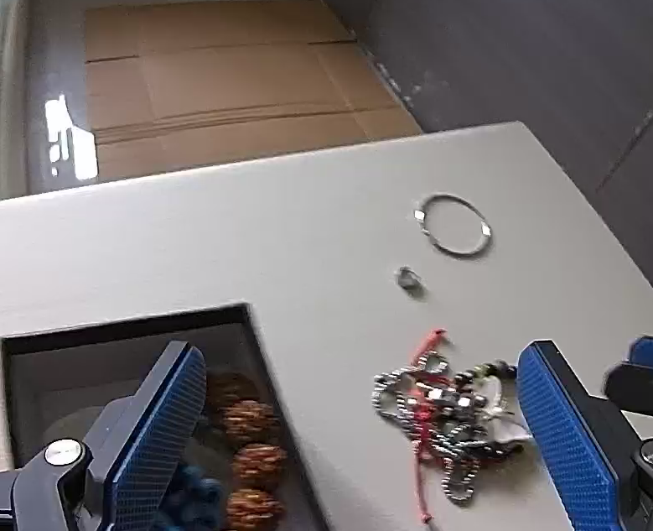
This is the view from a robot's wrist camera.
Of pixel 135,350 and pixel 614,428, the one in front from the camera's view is pixel 614,428.
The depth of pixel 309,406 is 24.9 centimetres.
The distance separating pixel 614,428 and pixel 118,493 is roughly 8.5 centimetres.
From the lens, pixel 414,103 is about 111.5 centimetres away.
